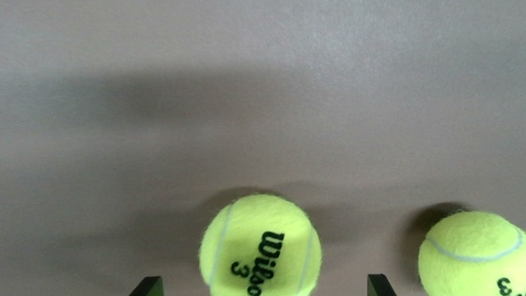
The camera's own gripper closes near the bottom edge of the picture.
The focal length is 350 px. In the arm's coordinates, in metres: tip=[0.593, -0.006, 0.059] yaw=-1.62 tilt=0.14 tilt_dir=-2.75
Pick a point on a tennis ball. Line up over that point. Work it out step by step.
Tennis ball: at (260, 250)
Spot straight below the gripper: (265, 282)
Offset right in the picture ~ -0.002 m
Offset up in the picture ~ 0.015 m
Picture right, in the arm's axes = (cos(yaw), sin(yaw)) = (cos(-1.62), sin(-1.62)) = (-0.049, -0.999)
Picture up, in the arm's axes = (-sin(yaw), cos(yaw)) = (0.999, -0.049)
Move = offset right * picture right + offset up * picture up = -0.002 * (-0.049, -0.999) + 0.015 * (0.999, -0.049) = (0.015, 0.001) m
Target = tip + move = (0.593, -0.006) + (0.015, 0.001) = (0.608, -0.005) m
Length of the move = sqrt(0.015**2 + 0.001**2) = 0.015 m
Lined up already (within 0.02 m)? 0.015 < 0.02, so yes
